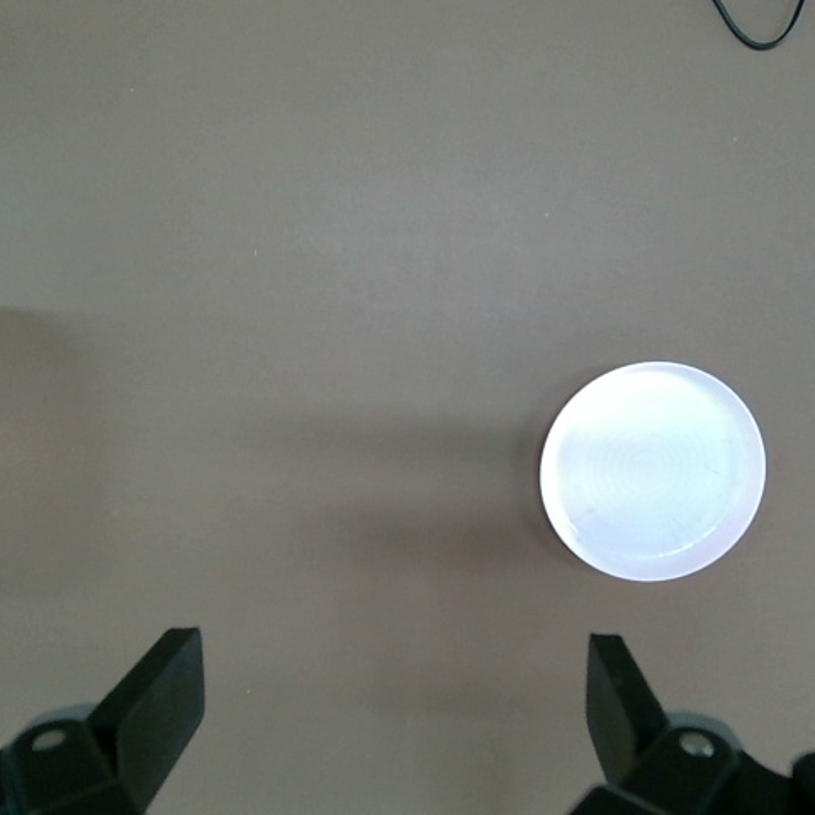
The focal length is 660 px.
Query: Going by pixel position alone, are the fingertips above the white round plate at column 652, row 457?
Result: No.
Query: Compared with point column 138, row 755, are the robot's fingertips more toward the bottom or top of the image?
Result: The robot's fingertips are nearer the top of the image than point column 138, row 755.
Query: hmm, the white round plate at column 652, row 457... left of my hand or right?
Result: I'd say right.
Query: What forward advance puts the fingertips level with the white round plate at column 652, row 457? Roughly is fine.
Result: Still 39 cm.
